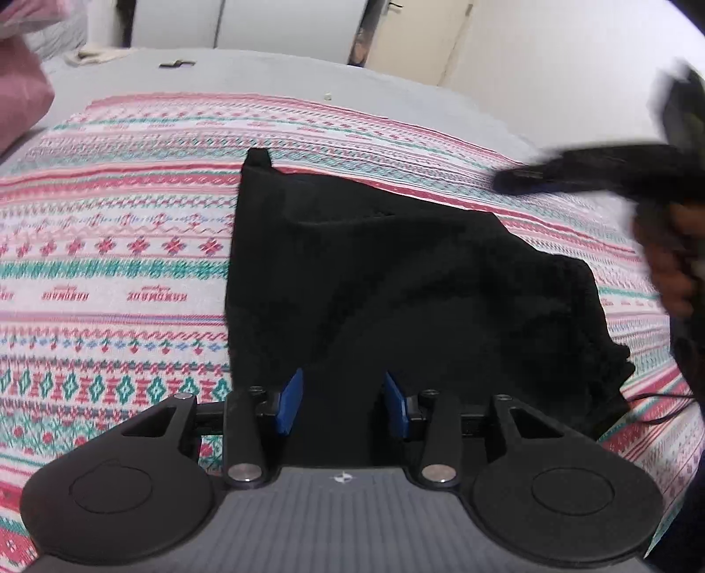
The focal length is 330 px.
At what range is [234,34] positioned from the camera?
1333 millimetres

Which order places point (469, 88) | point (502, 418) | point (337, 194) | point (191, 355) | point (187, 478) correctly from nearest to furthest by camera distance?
point (187, 478)
point (502, 418)
point (191, 355)
point (337, 194)
point (469, 88)

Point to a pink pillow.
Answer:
[17, 88]

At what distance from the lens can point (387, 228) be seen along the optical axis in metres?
0.24

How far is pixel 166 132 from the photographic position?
0.33m

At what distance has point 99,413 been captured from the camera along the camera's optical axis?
0.423 ft

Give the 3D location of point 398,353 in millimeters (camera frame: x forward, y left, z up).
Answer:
(182, -30, -31)

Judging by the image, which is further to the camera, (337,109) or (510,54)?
(510,54)

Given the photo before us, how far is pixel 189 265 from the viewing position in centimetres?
21.1

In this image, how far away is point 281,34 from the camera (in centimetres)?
139.1

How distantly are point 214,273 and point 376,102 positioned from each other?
2.148ft

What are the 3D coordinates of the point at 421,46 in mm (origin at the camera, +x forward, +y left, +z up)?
(1850, -568, 1923)

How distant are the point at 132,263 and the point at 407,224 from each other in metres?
0.21

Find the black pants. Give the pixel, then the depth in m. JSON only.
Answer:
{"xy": [396, 273], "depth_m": 0.214}

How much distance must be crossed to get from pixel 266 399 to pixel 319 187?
238 millimetres

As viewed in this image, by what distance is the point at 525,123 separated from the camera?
4.856 ft

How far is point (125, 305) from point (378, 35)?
2.50m

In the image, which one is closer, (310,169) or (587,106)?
(310,169)

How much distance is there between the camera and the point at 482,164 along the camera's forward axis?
21.70 inches

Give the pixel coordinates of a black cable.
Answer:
(660,421)
